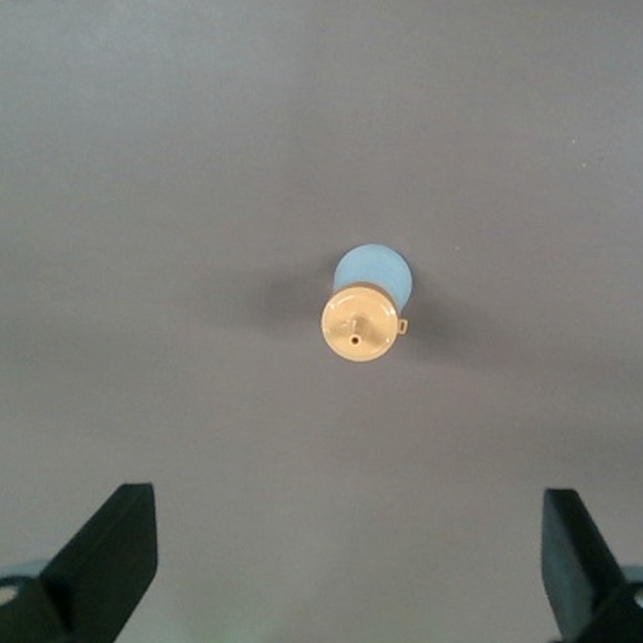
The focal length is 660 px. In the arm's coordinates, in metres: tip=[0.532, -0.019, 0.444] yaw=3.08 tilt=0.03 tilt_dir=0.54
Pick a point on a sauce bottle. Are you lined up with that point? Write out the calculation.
Sauce bottle: at (364, 307)
Going straight down, the gripper lands at: (395, 267)
Offset right in the image ≈ -0.019 m
Offset up in the image ≈ -0.010 m
Image right, in the arm's axes = (cos(yaw), sin(yaw)) = (cos(3.08), sin(3.08)) = (-0.998, 0.062)
Image up, in the arm's axes = (-sin(yaw), cos(yaw)) = (-0.062, -0.998)
Move = offset right * image right + offset up * image up = -0.019 * (-0.998, 0.062) + (-0.010) * (-0.062, -0.998) = (0.020, 0.009) m
Goal = tip + move = (0.532, -0.019) + (0.020, 0.009) = (0.552, -0.010) m
Distance to move = sqrt(0.020^2 + 0.009^2) = 0.022 m
Lined up (within 0.02 m)? 0.022 >= 0.02, so no
